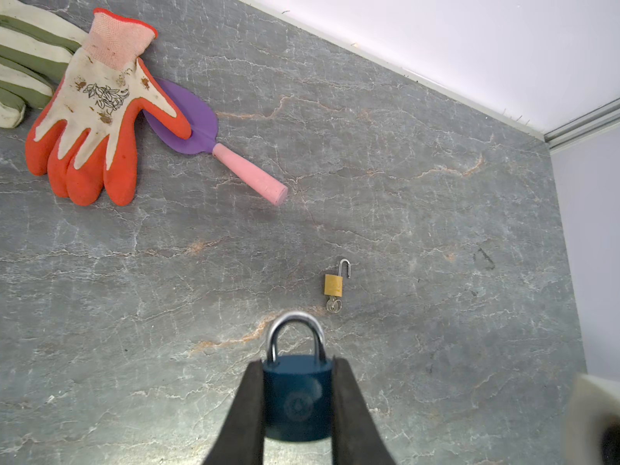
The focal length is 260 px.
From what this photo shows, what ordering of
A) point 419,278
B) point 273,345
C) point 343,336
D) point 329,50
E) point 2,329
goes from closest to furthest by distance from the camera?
1. point 273,345
2. point 2,329
3. point 343,336
4. point 419,278
5. point 329,50

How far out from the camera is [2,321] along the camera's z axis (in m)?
0.22

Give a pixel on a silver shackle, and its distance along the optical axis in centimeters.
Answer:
(295,334), 31.4 centimeters

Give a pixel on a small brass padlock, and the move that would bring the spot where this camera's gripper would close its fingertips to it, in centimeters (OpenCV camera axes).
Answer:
(334, 285), offset (3.7, 1.3, 24.1)

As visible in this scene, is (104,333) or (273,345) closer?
(273,345)

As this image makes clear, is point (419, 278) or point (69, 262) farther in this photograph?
point (419, 278)

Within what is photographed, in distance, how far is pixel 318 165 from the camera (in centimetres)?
37.8

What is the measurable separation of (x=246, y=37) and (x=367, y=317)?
413 mm

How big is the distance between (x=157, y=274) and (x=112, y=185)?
0.10 m

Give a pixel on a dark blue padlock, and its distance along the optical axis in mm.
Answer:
(297, 396), 76 mm

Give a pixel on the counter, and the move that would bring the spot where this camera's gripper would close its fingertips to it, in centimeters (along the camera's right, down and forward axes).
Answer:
(117, 282), offset (-19.1, -0.2, 16.1)

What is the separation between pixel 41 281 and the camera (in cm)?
23.2

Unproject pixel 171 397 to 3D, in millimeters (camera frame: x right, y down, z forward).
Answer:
(-138, 154, 253)

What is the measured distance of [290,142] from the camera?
369 millimetres

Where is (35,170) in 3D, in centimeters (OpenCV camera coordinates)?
(-27.0, -5.7, 23.8)

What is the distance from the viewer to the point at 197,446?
0.831 ft

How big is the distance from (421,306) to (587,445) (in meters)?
0.32

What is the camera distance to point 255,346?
29.4 centimetres

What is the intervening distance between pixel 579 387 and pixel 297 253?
27.0cm

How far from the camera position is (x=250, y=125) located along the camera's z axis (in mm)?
350

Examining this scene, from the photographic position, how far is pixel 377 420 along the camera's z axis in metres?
0.33
